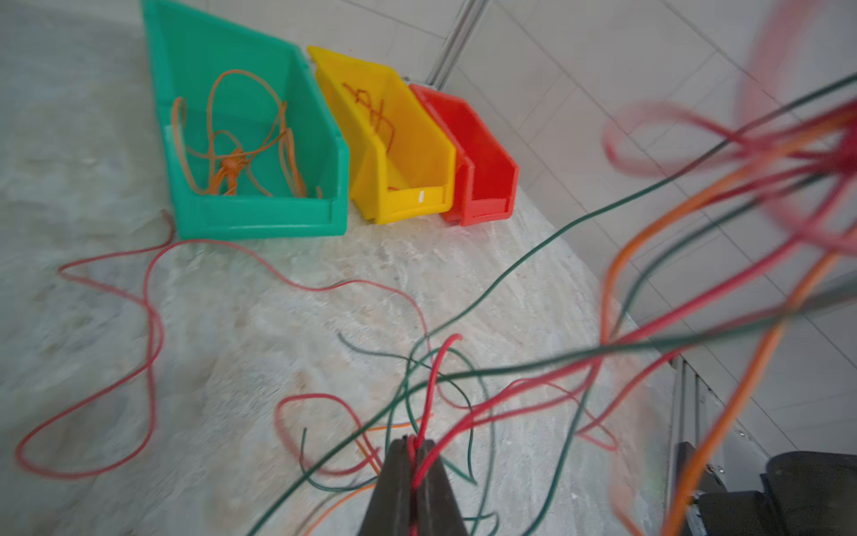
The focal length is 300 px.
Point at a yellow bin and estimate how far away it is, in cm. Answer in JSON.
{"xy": [403, 151], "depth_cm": 38.9}
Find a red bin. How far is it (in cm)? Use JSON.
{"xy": [486, 168], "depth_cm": 44.4}
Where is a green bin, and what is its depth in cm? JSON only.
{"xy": [197, 45], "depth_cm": 25.0}
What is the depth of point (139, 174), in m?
0.230
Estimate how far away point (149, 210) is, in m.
0.221
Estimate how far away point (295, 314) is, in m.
0.234
